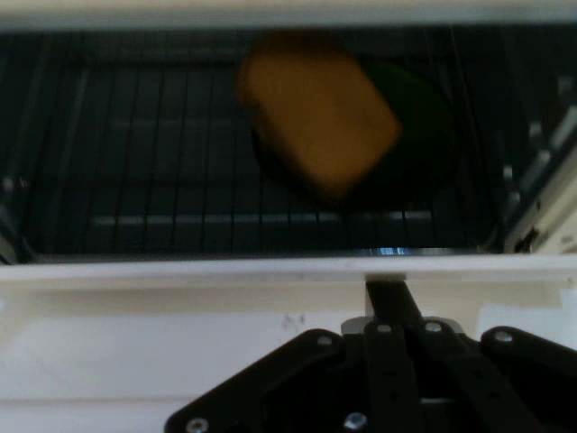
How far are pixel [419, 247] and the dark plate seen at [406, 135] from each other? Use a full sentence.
From pixel [419, 247] to the dark plate seen at [406, 135] it is 9.5 cm.
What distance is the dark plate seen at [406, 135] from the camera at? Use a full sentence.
The depth at the dark plate seen at [406, 135] is 45.5 cm.
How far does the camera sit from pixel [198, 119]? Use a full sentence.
Relative to the camera, pixel [198, 119] sits at a depth of 53.9 cm.
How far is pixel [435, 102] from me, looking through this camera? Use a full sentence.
Along the camera's viewing axis, pixel [435, 102] is 46.5 cm out.
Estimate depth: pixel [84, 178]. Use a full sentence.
The camera sees pixel [84, 178] at a depth of 49.8 cm.
